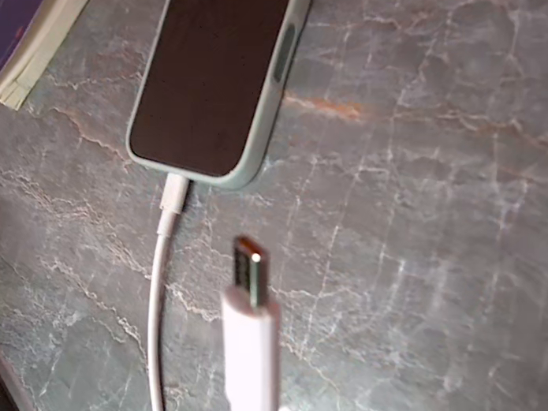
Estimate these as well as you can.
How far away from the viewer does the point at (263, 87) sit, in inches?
Somewhere near 8.3 in.
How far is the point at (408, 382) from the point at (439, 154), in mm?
~68 mm
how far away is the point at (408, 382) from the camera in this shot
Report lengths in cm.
Looks like 16.0 cm.
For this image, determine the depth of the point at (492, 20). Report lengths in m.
Maybe 0.176 m.
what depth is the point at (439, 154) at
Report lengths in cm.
I'd estimate 17.3 cm.
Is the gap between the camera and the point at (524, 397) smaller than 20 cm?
Yep
